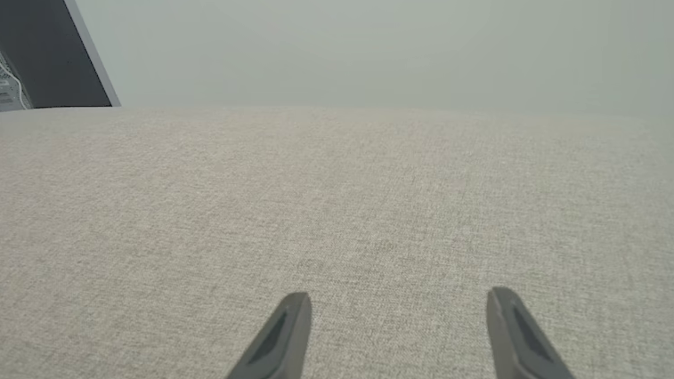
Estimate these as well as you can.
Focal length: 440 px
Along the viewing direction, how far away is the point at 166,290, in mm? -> The depth is 196 millimeters.
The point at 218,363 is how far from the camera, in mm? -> The depth is 156 millimeters.
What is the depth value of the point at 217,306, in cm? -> Its depth is about 18.2 centimeters.
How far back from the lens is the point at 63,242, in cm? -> About 24.4 centimeters from the camera.
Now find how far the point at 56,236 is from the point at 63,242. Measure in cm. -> About 1.0 centimeters apart.
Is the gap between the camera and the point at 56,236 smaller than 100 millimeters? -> no
